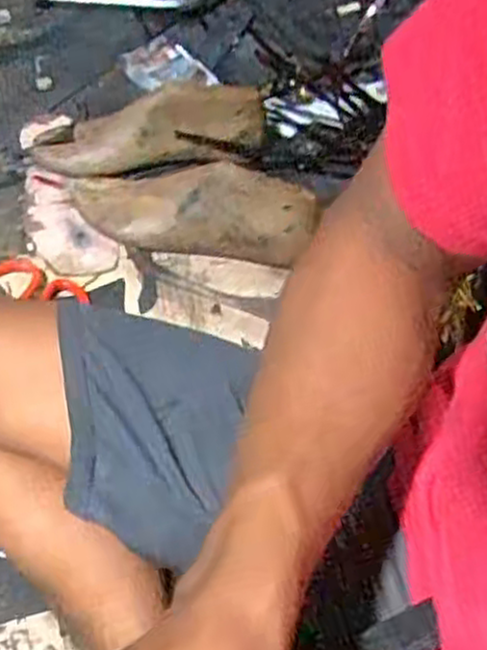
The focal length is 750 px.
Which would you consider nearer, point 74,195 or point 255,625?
point 255,625

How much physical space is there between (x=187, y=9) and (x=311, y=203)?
0.418m

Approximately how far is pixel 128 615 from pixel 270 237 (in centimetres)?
38.8

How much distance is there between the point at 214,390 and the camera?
490 mm

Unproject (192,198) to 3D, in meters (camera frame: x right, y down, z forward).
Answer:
(-0.049, -0.120, 0.723)

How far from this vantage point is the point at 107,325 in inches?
19.88

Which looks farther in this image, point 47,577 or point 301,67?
point 301,67

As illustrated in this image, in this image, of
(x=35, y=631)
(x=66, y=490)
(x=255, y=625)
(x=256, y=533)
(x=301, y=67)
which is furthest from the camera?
(x=301, y=67)

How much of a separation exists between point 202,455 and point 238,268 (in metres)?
0.313

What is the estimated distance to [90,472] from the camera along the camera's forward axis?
1.484 feet

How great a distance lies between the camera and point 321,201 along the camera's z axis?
2.391ft

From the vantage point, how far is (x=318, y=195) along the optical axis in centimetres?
72.6

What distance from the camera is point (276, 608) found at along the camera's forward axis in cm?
28.2

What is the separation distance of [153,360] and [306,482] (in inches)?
7.65

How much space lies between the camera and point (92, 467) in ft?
1.484

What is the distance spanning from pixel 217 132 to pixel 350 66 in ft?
0.740

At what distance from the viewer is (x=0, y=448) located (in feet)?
1.541

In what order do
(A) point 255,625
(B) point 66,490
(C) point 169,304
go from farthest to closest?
(C) point 169,304 > (B) point 66,490 > (A) point 255,625

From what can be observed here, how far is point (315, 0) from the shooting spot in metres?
1.026

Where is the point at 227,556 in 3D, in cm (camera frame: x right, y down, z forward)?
(-0.7, 9.1, 29.8)

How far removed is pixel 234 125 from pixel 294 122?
107mm

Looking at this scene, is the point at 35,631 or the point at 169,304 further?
the point at 169,304

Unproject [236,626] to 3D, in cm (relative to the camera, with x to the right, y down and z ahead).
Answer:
(-0.3, 10.9, 27.2)
